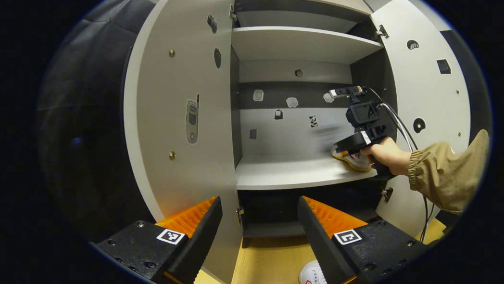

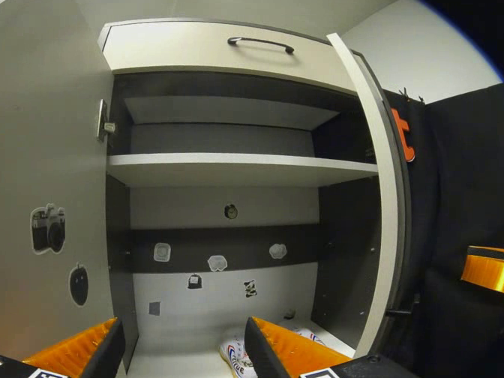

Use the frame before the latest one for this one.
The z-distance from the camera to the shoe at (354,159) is 35.5 centimetres.
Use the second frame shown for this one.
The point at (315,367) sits 7.7 centimetres from the camera.
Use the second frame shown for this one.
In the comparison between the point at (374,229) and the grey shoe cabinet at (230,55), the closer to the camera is the grey shoe cabinet at (230,55).
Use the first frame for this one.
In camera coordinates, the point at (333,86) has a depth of 51.9 centimetres.
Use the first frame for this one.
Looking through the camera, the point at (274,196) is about 60.1 centimetres away.
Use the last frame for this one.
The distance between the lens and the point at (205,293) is 53.3 centimetres.
